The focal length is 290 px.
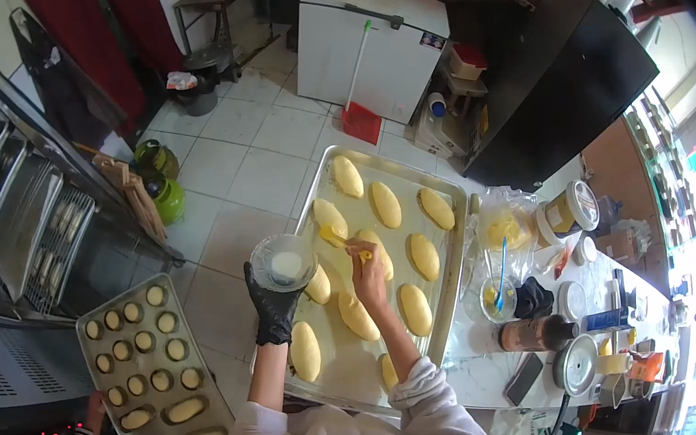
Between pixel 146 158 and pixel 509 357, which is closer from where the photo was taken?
pixel 509 357

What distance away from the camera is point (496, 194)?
2.448ft

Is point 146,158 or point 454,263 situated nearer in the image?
point 454,263

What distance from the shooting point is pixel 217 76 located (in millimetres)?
1544

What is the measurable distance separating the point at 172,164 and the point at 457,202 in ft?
4.682

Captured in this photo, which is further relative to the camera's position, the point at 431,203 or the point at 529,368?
the point at 529,368

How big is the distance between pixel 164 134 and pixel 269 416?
183.6 cm

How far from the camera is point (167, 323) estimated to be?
587 millimetres

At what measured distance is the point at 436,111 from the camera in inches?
64.98

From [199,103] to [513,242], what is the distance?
1.929 metres

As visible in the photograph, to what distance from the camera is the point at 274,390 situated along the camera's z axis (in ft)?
1.262

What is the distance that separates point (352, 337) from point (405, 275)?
0.629ft

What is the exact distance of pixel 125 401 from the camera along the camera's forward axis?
0.461 m

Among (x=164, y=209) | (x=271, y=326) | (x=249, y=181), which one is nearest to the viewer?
(x=271, y=326)

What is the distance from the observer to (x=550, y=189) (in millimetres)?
1869

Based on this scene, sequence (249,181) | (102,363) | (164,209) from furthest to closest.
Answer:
(249,181) → (164,209) → (102,363)

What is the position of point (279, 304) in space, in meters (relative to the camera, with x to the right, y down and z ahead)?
(-0.115, 0.147, 0.456)

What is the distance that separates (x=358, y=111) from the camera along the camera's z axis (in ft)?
5.838

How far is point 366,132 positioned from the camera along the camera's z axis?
1793mm

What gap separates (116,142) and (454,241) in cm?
173.4

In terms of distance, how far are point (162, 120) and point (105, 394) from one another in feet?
5.601

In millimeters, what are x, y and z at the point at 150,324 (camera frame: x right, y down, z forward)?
(-513, 273, 575)

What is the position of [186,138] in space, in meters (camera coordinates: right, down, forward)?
(-1.004, -0.531, 1.558)
